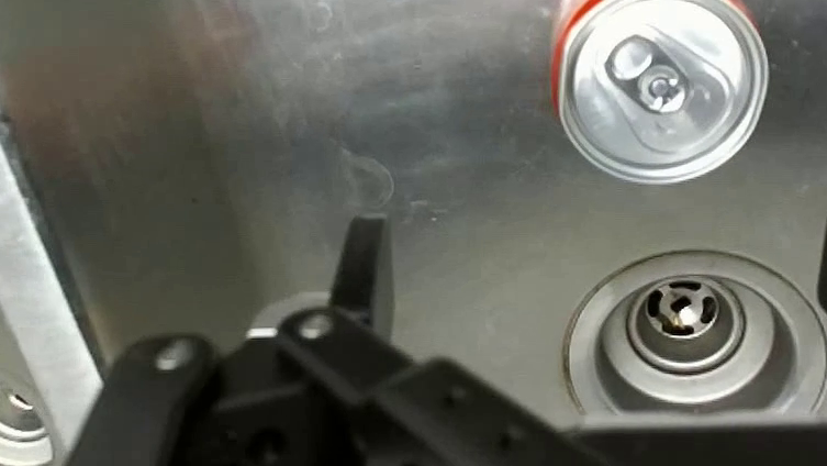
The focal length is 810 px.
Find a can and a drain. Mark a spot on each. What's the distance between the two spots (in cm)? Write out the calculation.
Can: at (660, 68), depth ≈ 20.8 cm
Drain: at (694, 340), depth ≈ 35.1 cm
Gap in the image plane ≈ 11.4 cm
Depth gap = 35.1 − 20.8 = 14.3 cm
Straight-line distance = √(gap in the image plane² + depth gap²) = √(11.4² + 14.3²) = 18.3 cm
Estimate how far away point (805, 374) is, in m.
0.344
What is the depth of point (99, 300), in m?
0.242
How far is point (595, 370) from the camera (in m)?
0.356
